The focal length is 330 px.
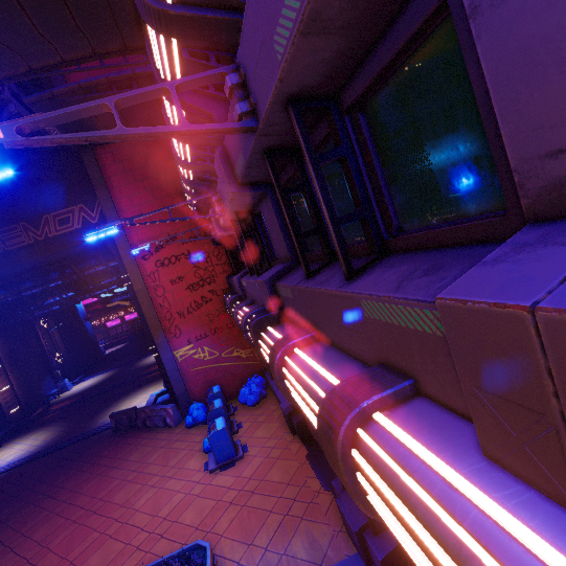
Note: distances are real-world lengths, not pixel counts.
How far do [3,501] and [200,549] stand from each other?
39.5ft

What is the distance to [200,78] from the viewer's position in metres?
3.17

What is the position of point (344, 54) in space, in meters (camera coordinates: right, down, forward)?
(0.41, -1.53, 2.27)

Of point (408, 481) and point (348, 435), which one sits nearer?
point (408, 481)

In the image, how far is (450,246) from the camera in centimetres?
224

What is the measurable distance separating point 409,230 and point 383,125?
0.86 m

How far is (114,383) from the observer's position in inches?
1052

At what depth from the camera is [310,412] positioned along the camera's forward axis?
9.76 feet

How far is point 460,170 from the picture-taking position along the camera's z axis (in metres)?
2.17

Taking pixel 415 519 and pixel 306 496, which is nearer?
pixel 415 519

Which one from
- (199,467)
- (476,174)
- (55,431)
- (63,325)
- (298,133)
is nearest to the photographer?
(476,174)

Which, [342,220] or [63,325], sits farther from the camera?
[63,325]

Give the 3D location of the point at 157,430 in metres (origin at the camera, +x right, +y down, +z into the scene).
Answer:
(-5.70, 6.66, 14.80)

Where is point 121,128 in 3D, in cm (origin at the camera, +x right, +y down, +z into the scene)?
(-148, -142, 298)

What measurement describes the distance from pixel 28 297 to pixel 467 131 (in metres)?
23.4

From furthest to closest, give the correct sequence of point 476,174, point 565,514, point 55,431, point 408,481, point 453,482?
point 55,431 > point 476,174 > point 408,481 > point 453,482 > point 565,514

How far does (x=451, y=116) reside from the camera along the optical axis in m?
2.09

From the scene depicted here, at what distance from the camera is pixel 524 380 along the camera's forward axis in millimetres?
1176

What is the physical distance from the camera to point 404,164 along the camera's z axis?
8.65 feet

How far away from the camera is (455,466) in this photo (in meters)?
1.54

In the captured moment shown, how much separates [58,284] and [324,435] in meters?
21.4

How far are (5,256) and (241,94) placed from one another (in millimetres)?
16758

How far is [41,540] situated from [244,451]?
21.5ft
